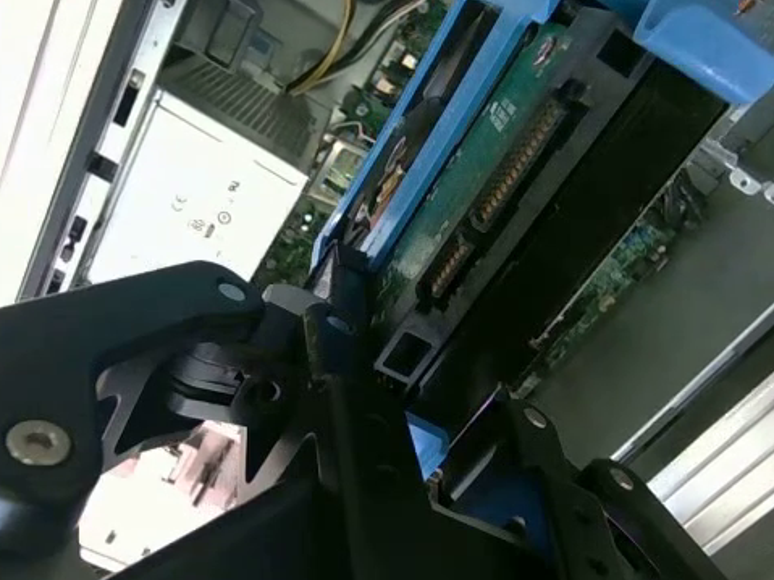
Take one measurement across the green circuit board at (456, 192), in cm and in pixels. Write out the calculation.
Real size: about 6.7 cm
Opposite edges: (375, 313), (565, 34)
Size in pixels = sqrt((565 - 375)^2 + (313 - 34)^2) = 338 px
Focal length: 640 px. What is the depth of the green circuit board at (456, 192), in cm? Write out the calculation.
Distance from the camera = focal length * real size / size in pixels = 640 * 6.7 / 338 = 12.7 cm
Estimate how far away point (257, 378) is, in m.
0.113
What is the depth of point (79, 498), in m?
0.069
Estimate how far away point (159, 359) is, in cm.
10.1
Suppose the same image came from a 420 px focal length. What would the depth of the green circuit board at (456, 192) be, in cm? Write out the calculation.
Distance from the camera = focal length * real size / size in pixels = 420 * 6.7 / 338 = 8.3 cm
